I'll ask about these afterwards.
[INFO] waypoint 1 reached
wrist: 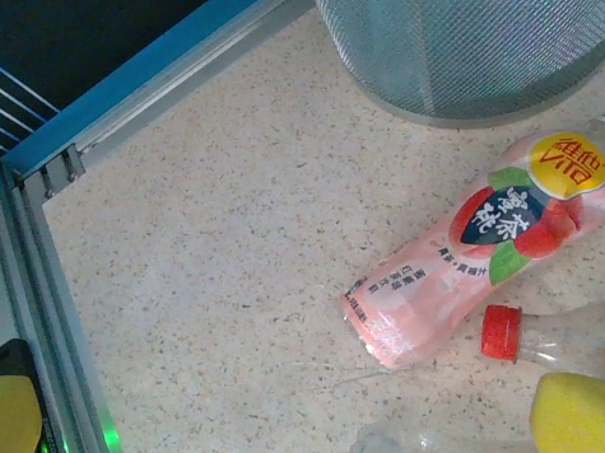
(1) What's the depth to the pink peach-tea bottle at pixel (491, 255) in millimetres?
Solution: The camera sees the pink peach-tea bottle at pixel (491, 255) at a depth of 279mm.
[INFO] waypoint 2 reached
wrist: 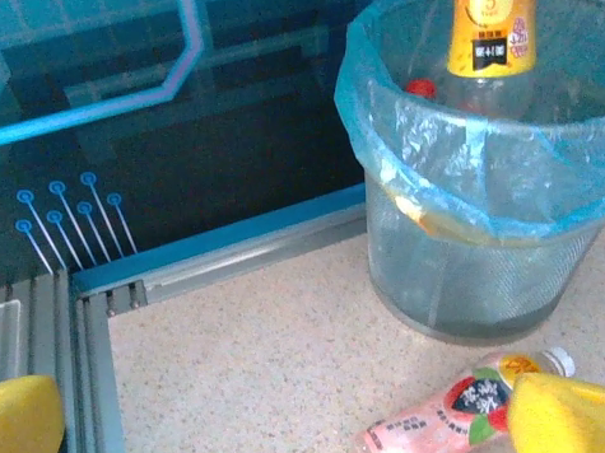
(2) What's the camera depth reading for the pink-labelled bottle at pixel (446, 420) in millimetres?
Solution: The distance from the camera to the pink-labelled bottle at pixel (446, 420) is 414mm.
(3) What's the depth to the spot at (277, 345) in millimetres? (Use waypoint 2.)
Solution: Relative to the camera, the spot at (277, 345) sits at a depth of 543mm.
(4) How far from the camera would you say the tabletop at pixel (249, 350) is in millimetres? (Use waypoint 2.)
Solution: Looking through the camera, the tabletop at pixel (249, 350) is about 540mm away.
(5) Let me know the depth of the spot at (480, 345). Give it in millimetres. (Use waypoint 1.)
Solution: The camera is separated from the spot at (480, 345) by 321mm.
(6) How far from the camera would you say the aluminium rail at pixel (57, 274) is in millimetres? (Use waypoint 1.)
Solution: The aluminium rail at pixel (57, 274) is at a depth of 446mm.
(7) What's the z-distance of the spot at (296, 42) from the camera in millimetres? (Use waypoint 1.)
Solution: The spot at (296, 42) has a depth from the camera of 441mm.
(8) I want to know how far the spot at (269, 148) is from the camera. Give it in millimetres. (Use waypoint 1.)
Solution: From where the picture was taken, the spot at (269, 148) is about 414mm away.
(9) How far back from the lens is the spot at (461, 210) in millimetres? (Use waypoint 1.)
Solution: The camera sees the spot at (461, 210) at a depth of 294mm.
